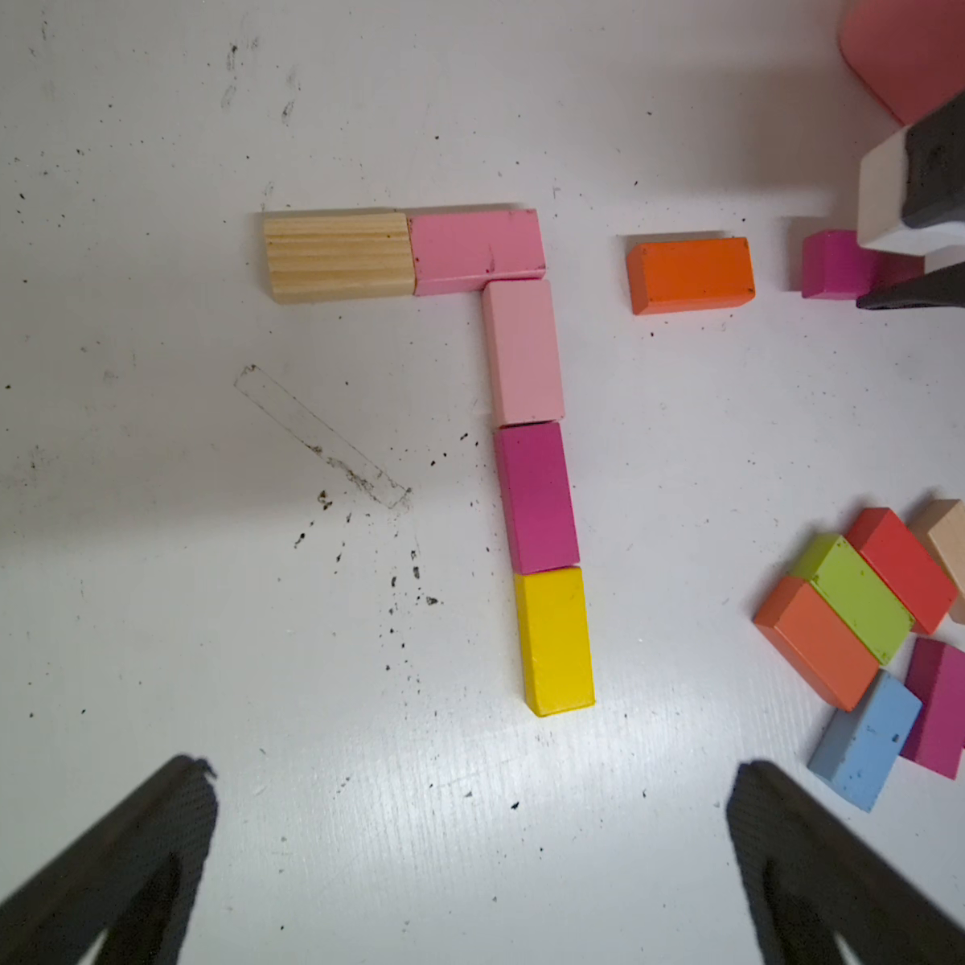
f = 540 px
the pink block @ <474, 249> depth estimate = 9.4 inches
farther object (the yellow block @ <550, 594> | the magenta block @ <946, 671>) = the magenta block
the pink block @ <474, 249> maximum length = 2.3 inches
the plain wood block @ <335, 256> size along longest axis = 2.3 inches
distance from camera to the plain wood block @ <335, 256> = 8.9 inches
